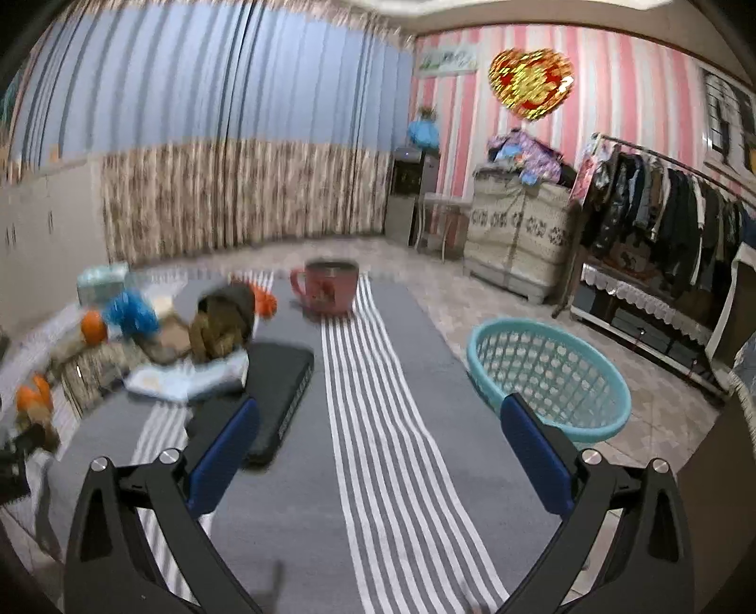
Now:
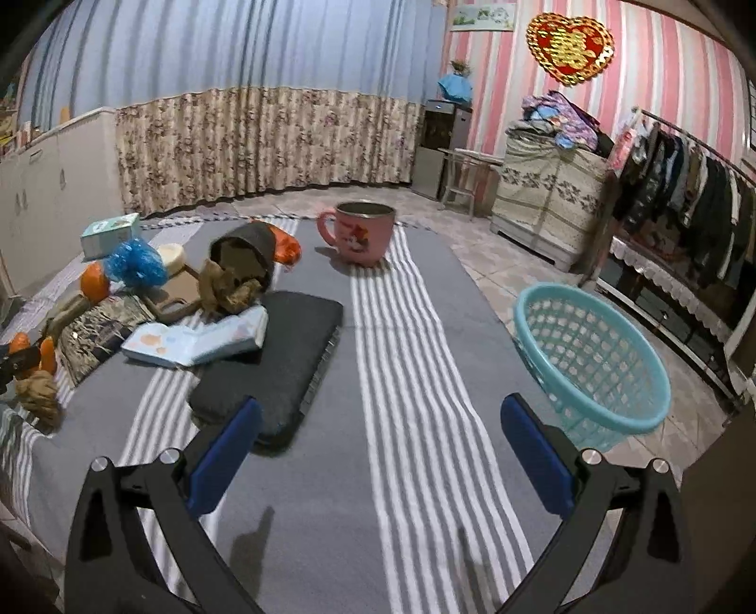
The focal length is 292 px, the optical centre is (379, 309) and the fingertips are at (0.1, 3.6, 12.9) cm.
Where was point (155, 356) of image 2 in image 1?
[154, 395]
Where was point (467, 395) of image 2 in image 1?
[421, 420]
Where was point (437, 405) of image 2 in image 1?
[394, 430]
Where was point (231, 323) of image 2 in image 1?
[219, 366]
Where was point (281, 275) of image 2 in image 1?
[260, 326]
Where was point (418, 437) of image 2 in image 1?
[378, 455]
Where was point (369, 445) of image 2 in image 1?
[336, 462]
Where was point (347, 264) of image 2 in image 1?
[318, 315]
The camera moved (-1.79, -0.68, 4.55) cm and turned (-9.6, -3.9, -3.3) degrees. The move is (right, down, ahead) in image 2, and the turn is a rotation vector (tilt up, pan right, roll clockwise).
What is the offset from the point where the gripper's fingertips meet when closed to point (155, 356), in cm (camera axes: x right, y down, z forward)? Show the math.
Same point in image 1: (154, 395)
Lens distortion: too large to triangulate
Estimated depth ≈ 17.9 cm
Right of the camera ≈ -17.8 cm
Down from the camera ≈ 3.7 cm
From the fingertips = (right, down, depth) - fingertips = (-17.8, 3.7, 17.9) - (0.1, 3.6, 12.9) = (-17.9, 0.1, 5.0) cm
Between the fingers? no
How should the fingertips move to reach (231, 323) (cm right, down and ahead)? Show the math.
Same point in image 1: (219, 366)
Lens distortion: too large to triangulate
Estimated depth ≈ 20.8 cm
Right of the camera ≈ -11.6 cm
Down from the camera ≈ 1.0 cm
From the fingertips = (right, down, depth) - fingertips = (-11.6, 1.0, 20.8) - (0.1, 3.6, 12.9) = (-11.7, -2.6, 7.9) cm
Between the fingers? no
